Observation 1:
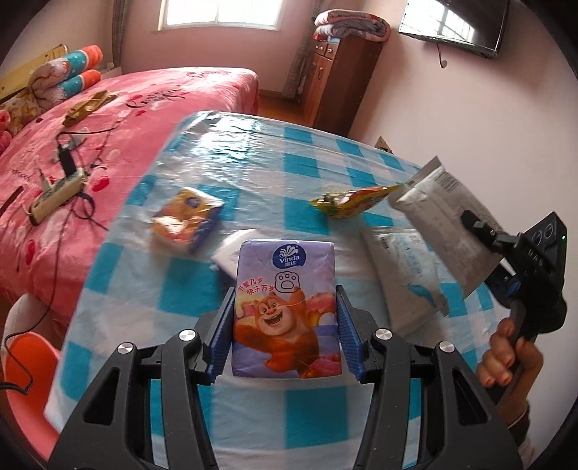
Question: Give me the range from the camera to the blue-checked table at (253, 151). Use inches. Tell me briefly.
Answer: Roughly 13.2 in.

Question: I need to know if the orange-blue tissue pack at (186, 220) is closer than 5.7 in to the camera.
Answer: no

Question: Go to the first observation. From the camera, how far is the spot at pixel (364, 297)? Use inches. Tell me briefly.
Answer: About 8.6 in from the camera.

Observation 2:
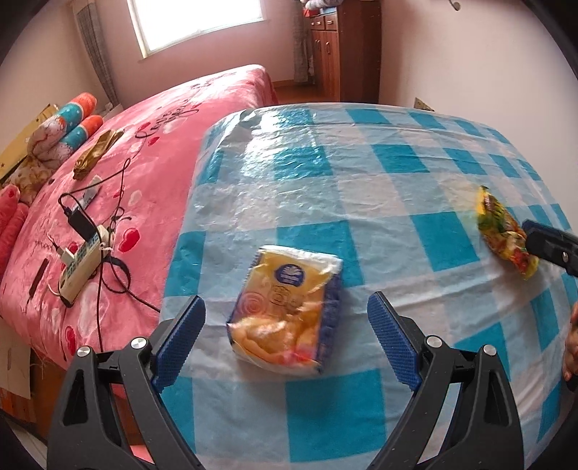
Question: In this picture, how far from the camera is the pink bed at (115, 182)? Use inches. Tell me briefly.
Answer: 18.9 in from the camera.

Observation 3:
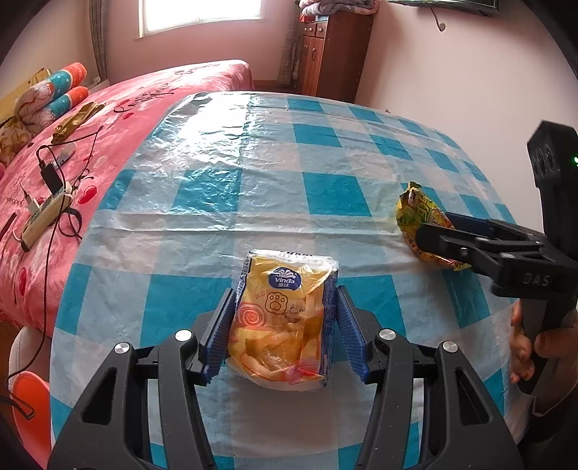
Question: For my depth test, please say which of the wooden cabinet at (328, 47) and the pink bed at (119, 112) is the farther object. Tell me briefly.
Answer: the wooden cabinet

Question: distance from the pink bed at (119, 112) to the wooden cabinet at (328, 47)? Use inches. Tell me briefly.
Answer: roughly 50.2 in

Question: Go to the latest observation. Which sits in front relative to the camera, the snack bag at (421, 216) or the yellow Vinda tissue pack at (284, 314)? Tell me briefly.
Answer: Going with the yellow Vinda tissue pack.

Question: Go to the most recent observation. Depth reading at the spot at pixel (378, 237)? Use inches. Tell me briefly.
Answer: Looks like 6.7 in.

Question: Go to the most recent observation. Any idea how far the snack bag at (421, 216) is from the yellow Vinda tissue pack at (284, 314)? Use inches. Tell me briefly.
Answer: Around 5.1 in, point to point.

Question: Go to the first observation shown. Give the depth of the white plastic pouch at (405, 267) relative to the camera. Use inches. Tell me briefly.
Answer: Around 8.9 in.

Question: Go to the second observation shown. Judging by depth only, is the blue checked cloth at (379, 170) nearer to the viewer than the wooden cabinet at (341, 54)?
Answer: yes

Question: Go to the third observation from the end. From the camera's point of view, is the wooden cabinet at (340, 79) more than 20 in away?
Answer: yes

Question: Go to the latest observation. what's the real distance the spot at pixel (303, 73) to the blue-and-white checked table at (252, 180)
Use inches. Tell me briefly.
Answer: Roughly 81.6 in.

